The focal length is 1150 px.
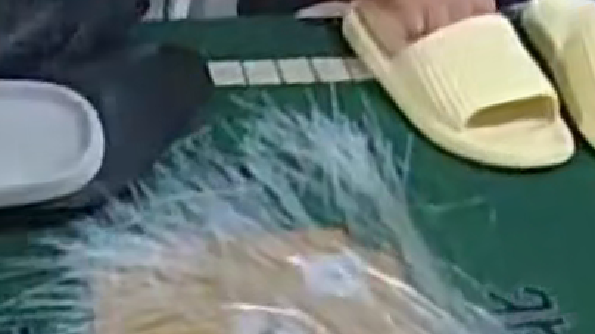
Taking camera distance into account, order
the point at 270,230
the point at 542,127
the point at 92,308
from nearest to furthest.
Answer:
1. the point at 92,308
2. the point at 270,230
3. the point at 542,127

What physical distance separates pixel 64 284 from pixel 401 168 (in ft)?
0.931

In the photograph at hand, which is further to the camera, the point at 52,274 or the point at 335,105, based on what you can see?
the point at 335,105

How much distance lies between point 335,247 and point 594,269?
0.181 m

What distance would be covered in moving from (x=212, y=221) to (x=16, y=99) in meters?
0.160

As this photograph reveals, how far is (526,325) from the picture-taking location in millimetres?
750

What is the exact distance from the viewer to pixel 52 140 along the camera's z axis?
775 millimetres

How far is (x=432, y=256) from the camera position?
801mm

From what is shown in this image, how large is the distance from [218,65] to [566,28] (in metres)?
0.308

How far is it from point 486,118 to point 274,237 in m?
0.219

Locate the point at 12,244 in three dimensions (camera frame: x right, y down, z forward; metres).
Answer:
(-0.192, 0.052, 0.764)

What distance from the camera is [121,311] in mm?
728

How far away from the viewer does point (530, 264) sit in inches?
31.80

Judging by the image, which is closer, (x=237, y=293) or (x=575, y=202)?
(x=237, y=293)

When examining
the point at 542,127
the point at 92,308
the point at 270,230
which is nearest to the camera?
the point at 92,308

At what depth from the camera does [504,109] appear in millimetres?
927

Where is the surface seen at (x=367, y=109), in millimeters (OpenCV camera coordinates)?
(58, -48, 969)

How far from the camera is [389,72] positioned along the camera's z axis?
98.3 centimetres

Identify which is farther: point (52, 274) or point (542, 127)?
point (542, 127)

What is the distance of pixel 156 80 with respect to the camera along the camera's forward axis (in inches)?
38.40

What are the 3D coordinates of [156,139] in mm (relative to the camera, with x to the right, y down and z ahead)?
(-109, -22, 888)

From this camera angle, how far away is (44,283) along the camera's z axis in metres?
0.741

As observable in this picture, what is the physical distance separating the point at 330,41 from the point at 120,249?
367mm
